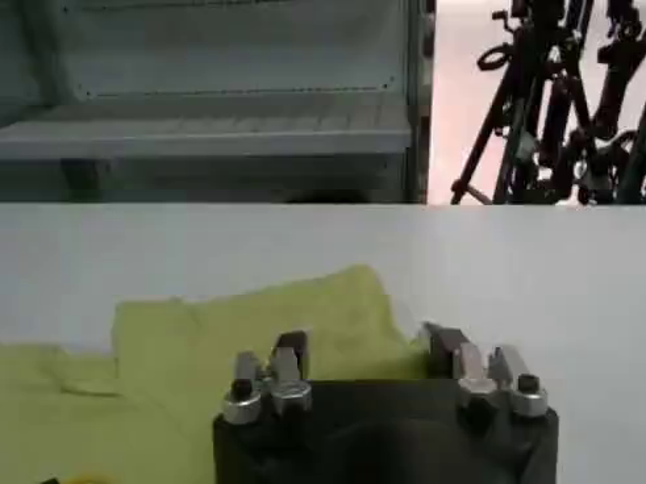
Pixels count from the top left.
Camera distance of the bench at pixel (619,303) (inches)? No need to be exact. Somewhere near 9 in.
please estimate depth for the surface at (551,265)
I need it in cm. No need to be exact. 27 cm, roughly.
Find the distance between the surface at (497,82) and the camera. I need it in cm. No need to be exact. 102 cm.
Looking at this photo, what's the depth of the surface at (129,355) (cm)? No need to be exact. I'd say 23 cm.
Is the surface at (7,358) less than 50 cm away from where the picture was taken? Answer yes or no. Yes
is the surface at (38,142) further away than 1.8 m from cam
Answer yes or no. No
